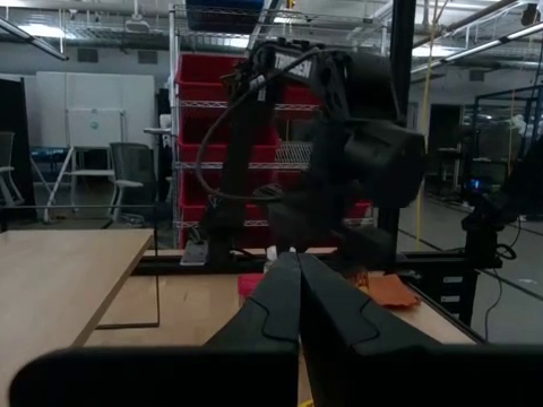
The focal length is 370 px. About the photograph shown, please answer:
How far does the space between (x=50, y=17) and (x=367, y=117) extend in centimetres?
531.6

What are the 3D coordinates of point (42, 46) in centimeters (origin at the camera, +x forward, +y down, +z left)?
(438.8, -190.0, 277.7)

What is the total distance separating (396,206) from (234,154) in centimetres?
37.7

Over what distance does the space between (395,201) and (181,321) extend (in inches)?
14.48

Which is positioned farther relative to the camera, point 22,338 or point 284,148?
point 284,148

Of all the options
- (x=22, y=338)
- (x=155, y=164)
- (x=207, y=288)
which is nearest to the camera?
(x=22, y=338)

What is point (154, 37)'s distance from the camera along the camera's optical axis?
459.1 cm

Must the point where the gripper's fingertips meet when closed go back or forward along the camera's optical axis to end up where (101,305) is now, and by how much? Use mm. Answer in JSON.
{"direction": "forward", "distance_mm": 165}

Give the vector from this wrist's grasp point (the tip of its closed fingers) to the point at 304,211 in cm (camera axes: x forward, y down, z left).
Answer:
(28.1, -1.1, -2.7)

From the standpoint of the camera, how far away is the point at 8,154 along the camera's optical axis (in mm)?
3484

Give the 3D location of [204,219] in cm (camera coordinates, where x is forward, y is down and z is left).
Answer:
(76.4, 3.4, 14.0)

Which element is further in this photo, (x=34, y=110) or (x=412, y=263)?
(x=34, y=110)

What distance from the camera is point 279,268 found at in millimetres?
92

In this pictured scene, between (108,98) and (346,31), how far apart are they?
299.7 centimetres

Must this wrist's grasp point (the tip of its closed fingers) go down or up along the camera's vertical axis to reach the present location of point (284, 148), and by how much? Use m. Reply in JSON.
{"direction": "up", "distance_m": 0.341}

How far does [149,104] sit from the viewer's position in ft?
15.07

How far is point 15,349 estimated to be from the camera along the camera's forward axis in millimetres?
208

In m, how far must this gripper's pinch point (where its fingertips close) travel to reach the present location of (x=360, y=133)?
0.28

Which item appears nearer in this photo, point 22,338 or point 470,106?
point 22,338

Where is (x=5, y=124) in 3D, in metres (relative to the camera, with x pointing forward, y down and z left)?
(3.610, -0.787, 2.667)

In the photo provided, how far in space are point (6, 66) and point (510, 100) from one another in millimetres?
6352

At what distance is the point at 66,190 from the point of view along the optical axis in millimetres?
4324

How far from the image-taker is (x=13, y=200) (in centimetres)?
346.0

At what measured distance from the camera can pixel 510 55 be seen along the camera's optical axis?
4.75m

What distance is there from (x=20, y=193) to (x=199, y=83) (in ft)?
8.80

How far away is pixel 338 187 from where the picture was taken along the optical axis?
0.41 metres

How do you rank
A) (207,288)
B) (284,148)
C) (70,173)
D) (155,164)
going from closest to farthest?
(207,288) → (284,148) → (155,164) → (70,173)
